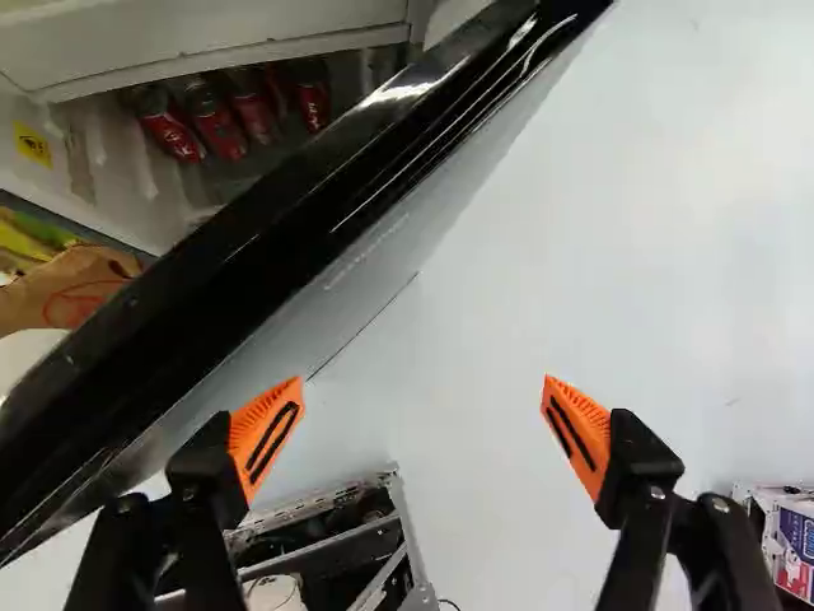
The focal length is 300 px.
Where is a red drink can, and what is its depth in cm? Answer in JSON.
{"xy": [249, 105], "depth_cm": 43.1}
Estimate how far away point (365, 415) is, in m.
0.881
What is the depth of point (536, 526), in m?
0.942
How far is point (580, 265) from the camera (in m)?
1.054
